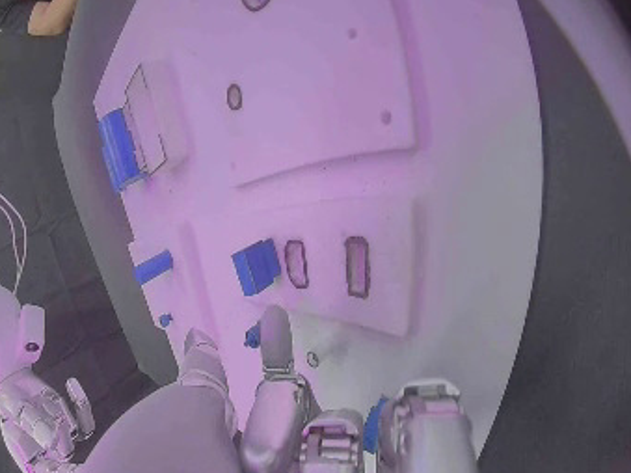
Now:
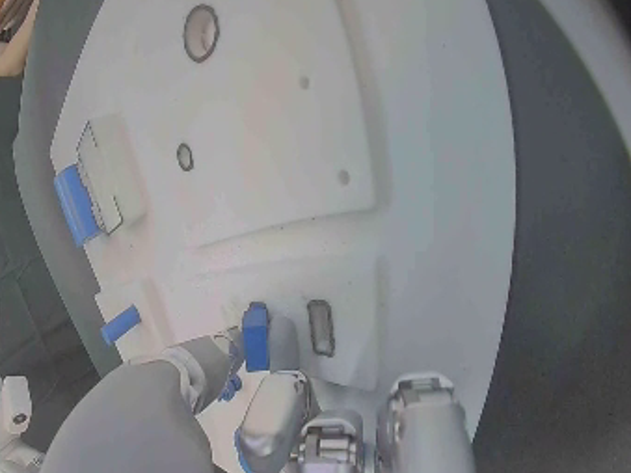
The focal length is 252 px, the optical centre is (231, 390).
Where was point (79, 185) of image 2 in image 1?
[123, 128]
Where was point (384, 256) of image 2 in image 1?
[421, 198]
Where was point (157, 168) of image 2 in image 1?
[204, 110]
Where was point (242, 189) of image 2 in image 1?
[288, 127]
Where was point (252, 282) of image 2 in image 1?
[291, 221]
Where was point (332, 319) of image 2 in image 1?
[369, 257]
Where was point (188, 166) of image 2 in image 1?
[237, 105]
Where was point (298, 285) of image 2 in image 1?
[337, 223]
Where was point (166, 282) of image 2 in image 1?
[203, 225]
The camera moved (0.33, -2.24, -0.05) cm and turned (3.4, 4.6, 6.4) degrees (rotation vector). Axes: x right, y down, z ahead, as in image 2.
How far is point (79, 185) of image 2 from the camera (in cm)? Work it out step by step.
Same point in image 1: (123, 128)
Lens distortion: too large to triangulate
Depth: about 17.7 cm
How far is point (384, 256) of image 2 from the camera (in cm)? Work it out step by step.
Same point in image 1: (421, 198)
Lens distortion: too large to triangulate
Depth: about 8.2 cm
